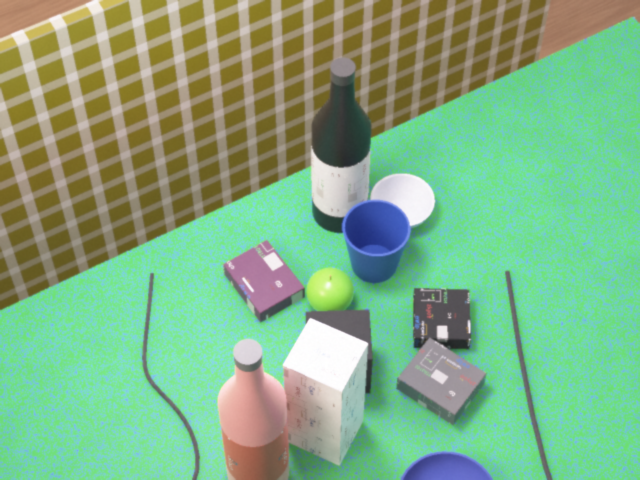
Who's closer to the camera, the box @ (325, 390) or the cup @ (375, 236)? Return JSON.

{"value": "box"}

How far is the box @ (325, 390) away from the bowl @ (406, 196) in m? Roughly is fine. Return JSON.

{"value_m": 0.4}

Give me the depth of the bowl @ (406, 196). (Unit: m) Roughly is fine. Return JSON.

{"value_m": 1.9}

Who's closer to the camera, the surface at (300, 111) or the surface at (429, 471)? Return JSON.

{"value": "surface at (429, 471)"}

Estimate how far from the lens the surface at (484, 17) is. (Unit: m) Roughly is fine. Return JSON.

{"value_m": 2.2}

Can you measure the cup @ (375, 236) to the surface at (484, 17) in m? Roughly is fine. Return JSON.

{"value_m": 0.6}

